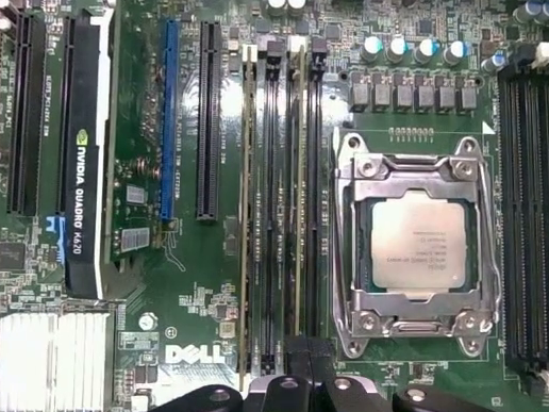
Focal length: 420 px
The spot at (435, 394) sits 0.10 metres from the camera.
Relative to the camera, the socket near (417, 241) sits at a depth of 0.19 metres.
Between the finned heatsink near (53, 359) and the spot at (130, 75), the nearer to the camera turns out to be the spot at (130, 75).
The depth of the spot at (67, 244) is 0.12 metres.
In this image, the spot at (444, 297) is behind the spot at (318, 348) by roughly 0.04 metres.
Comparing how far the spot at (306, 263) and the long black card near (85, 199) are from the camera, the nearer is the long black card near (85, 199).
